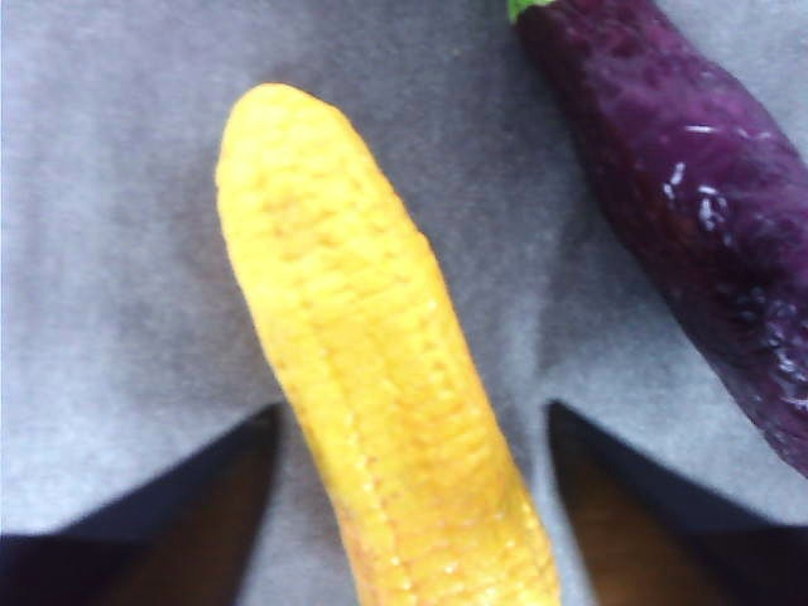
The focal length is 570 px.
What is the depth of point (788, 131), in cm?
14.9
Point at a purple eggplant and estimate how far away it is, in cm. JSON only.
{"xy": [700, 182], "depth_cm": 11.4}
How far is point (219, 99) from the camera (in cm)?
13.2
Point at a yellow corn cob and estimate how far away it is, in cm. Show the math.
Position in the image: (337, 274)
Endpoints: (285, 392), (458, 325)
Size in pixels = √((458 - 285)² + (392 - 325)²) = 186 px
Real size ≈ 3.7 cm
Depth = focal length × real size / size in pixels = 570 × 3.7 / 186 = 11.3 cm
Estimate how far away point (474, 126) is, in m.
0.139
